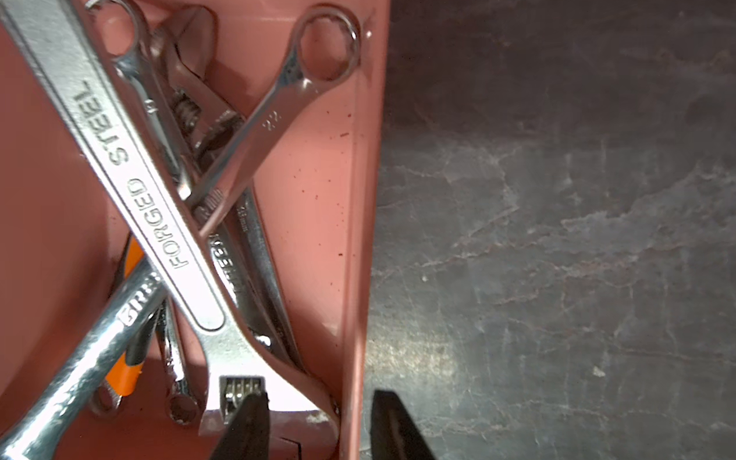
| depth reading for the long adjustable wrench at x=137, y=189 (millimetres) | 136 |
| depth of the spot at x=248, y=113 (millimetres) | 192 |
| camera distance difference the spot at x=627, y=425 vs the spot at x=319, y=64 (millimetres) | 44 |
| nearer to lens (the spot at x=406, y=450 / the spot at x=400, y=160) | spot at x=406, y=450 |
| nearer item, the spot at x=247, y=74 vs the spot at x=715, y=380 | spot at x=247, y=74 |
